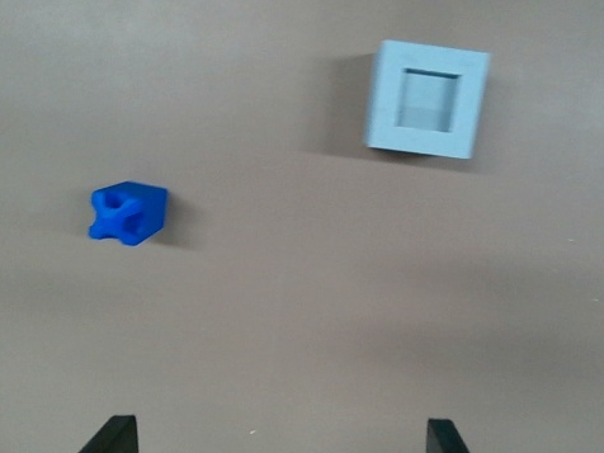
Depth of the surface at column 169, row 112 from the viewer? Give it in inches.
~20.3 inches
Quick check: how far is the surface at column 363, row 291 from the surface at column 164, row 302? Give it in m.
~0.226 metres
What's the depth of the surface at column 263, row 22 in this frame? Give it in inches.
~19.5 inches
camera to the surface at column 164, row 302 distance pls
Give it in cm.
~55.7 centimetres
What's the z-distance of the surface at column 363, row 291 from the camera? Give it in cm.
~54.7 centimetres
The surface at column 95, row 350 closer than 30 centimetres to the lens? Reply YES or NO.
NO
